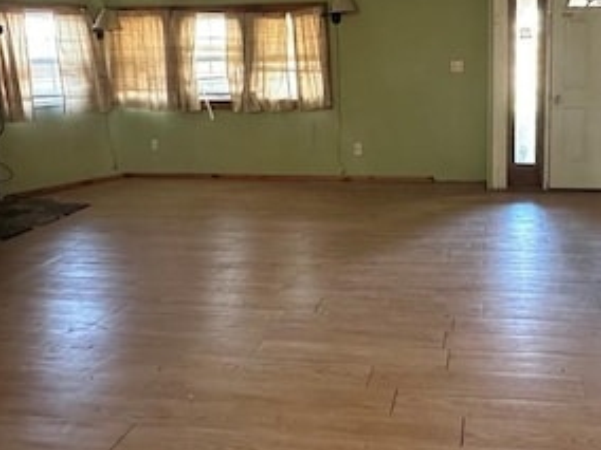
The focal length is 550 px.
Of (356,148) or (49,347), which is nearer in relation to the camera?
(49,347)

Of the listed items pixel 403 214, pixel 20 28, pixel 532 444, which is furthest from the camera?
pixel 20 28

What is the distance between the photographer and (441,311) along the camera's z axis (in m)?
2.93

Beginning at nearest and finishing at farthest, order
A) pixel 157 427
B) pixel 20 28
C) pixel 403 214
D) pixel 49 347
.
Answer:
1. pixel 157 427
2. pixel 49 347
3. pixel 403 214
4. pixel 20 28

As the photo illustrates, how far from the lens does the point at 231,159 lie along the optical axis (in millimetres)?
6210

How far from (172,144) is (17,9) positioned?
184cm

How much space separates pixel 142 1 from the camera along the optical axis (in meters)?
5.97

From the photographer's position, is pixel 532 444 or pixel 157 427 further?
pixel 157 427

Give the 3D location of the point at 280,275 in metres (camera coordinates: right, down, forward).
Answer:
(-0.08, 0.28, 3.63)

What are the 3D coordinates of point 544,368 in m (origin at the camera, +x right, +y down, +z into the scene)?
(1.07, 0.62, 2.35)

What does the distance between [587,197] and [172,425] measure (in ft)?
12.3

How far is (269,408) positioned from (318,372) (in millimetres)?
271

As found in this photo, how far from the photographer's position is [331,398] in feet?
7.87

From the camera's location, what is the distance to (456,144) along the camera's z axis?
207 inches

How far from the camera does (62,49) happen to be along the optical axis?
5.89 meters

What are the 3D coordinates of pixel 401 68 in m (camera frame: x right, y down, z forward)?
(1.00, -1.55, 5.23)

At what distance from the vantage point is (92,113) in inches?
248

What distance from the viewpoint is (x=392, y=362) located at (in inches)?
101

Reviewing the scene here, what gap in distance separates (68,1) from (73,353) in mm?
4156

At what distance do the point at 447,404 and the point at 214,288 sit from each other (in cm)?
171

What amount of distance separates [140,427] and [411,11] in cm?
412

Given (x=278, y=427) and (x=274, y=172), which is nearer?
(x=278, y=427)

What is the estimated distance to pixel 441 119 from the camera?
524 cm
